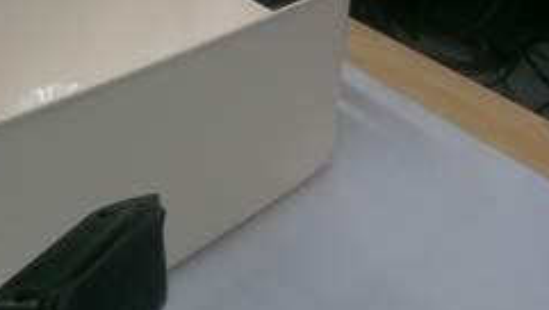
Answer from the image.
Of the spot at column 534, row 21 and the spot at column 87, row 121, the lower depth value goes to the spot at column 87, row 121.
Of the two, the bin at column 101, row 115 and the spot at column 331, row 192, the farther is the spot at column 331, row 192.
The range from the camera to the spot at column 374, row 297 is 287 mm.
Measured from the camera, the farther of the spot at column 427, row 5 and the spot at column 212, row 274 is the spot at column 427, row 5.
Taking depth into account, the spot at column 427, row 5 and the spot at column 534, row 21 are 436 mm apart.
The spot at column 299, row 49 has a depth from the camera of 265 mm.
